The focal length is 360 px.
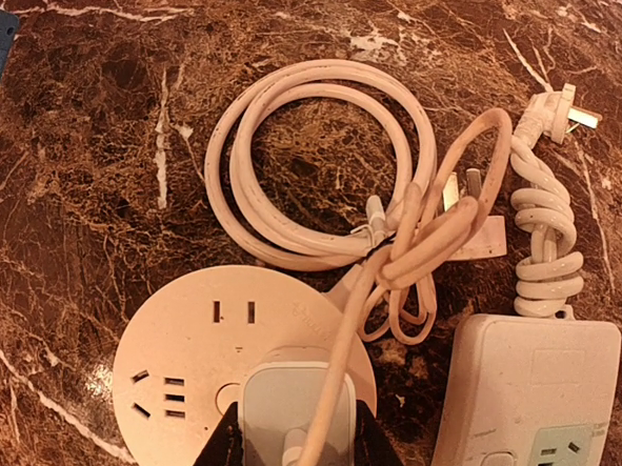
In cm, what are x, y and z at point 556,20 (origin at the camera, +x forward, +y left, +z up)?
(19.0, -18.1, 15.4)

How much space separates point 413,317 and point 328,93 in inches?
4.44

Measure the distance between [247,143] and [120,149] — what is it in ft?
0.245

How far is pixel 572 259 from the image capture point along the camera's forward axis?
0.120 meters

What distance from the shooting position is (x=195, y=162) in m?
0.168

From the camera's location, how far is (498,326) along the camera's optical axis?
0.387ft

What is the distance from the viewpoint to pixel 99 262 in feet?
0.516

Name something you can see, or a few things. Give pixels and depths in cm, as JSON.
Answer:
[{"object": "white plug", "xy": [284, 402], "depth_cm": 7.6}, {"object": "round socket", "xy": [189, 349], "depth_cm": 11.9}]

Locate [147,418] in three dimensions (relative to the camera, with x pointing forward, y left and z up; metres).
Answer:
(0.113, 0.060, -0.070)

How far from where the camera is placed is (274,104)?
0.549 feet

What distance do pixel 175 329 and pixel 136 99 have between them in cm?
13.5

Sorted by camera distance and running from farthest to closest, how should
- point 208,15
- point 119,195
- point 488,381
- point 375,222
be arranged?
point 208,15 → point 119,195 → point 375,222 → point 488,381

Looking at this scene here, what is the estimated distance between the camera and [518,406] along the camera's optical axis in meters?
0.111

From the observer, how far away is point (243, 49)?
18.3 cm

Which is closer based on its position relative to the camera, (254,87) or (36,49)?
(254,87)

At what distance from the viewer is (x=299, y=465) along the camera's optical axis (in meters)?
0.064

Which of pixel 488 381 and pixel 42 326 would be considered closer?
pixel 488 381

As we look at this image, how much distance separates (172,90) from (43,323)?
0.477ft
